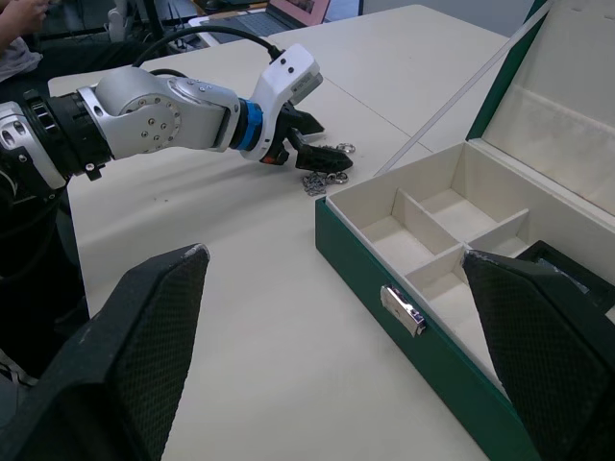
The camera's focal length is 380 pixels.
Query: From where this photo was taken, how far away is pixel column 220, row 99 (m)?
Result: Around 0.333 m
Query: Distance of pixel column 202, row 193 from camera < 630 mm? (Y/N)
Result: Y
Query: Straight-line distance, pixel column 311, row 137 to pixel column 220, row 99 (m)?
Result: Around 0.162 m
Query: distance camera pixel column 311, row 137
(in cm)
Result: Around 47.1 cm
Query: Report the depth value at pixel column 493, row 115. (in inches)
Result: Around 13.7 in
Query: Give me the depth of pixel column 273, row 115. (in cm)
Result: Around 36.2 cm
